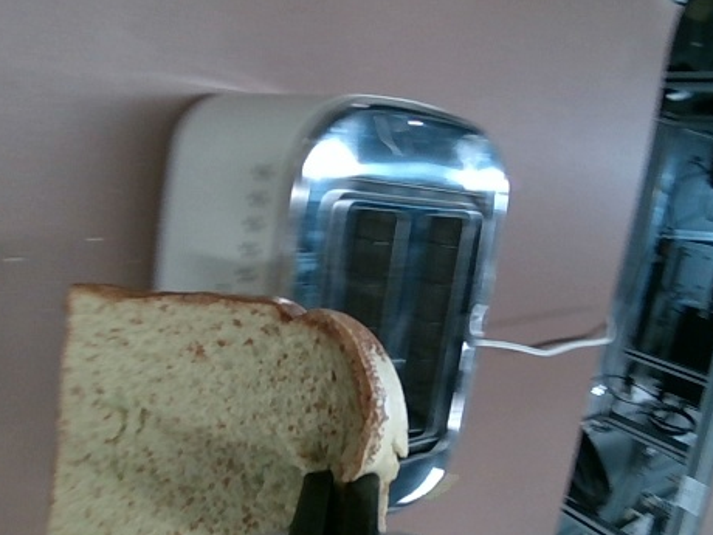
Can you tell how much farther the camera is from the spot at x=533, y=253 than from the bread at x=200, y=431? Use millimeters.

~520 mm.

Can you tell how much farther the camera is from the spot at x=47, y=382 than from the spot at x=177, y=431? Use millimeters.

~231 mm.

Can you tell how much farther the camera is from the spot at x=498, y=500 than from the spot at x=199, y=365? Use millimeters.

~596 mm.

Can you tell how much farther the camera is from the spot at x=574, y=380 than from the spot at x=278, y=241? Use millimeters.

~524 mm.

